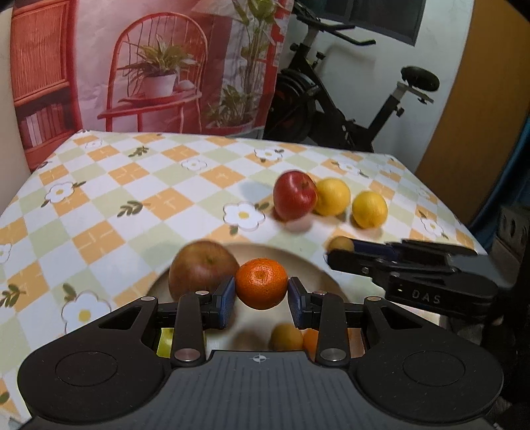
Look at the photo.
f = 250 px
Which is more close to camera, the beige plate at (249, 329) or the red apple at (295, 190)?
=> The beige plate
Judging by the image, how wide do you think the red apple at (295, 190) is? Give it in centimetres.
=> 5.6 centimetres
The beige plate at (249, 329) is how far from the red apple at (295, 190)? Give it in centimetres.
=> 17.2 centimetres
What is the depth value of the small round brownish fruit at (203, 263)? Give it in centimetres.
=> 18.3 centimetres
